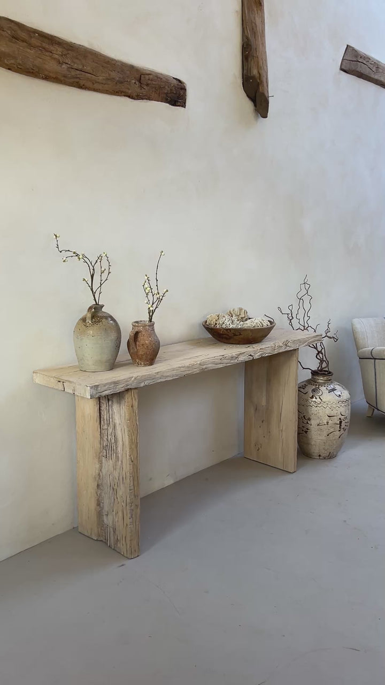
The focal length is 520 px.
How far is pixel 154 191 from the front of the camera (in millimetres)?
2434

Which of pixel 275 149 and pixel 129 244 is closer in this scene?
pixel 129 244

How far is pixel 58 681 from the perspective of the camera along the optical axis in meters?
1.43

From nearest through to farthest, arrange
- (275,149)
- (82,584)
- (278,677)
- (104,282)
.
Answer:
(278,677) → (82,584) → (104,282) → (275,149)

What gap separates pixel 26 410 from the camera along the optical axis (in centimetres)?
205

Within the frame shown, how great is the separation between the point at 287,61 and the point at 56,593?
305 cm

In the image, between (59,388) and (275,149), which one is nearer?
(59,388)

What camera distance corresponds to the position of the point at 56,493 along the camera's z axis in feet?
7.17

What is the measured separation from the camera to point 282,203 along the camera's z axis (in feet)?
10.5

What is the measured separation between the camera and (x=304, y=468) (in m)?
2.85

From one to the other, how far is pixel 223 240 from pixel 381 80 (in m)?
2.20

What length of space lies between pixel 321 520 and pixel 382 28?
3.69 metres

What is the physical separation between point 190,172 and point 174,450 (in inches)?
55.5

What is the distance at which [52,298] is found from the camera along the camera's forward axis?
2.09 metres

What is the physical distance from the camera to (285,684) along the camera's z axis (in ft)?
4.64

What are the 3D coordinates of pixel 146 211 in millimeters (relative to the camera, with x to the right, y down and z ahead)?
(-210, -604, 2404)

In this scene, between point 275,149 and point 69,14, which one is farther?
point 275,149

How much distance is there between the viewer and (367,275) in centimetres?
413

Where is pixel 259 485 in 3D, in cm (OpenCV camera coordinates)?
(34, 72, 263)

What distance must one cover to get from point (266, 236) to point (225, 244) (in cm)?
38

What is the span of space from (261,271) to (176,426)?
3.54ft

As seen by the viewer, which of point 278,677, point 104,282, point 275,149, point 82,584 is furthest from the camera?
point 275,149

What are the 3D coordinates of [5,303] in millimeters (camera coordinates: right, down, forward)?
(-693, -146, 1938)
